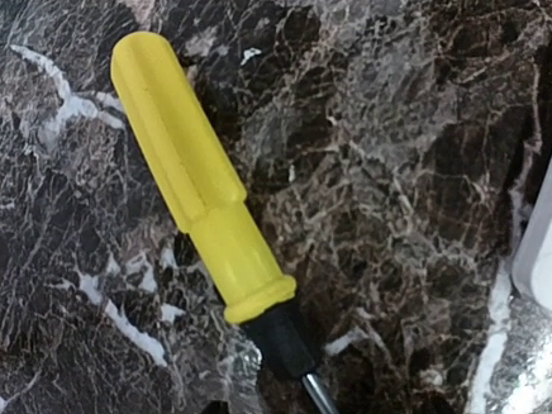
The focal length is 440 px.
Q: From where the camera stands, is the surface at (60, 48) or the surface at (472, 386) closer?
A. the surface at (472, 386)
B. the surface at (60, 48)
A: A.
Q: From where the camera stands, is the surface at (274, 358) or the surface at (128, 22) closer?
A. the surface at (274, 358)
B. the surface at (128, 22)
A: A.
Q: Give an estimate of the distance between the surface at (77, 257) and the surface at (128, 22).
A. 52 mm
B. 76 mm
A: B.
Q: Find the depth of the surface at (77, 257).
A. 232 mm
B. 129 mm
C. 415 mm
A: B.
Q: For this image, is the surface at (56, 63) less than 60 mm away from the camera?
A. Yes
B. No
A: B.
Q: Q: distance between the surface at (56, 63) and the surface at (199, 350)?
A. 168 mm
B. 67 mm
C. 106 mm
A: C.
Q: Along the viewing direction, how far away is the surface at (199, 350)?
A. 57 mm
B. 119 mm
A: B.
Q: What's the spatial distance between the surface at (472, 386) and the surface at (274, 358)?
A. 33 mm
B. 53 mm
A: B.
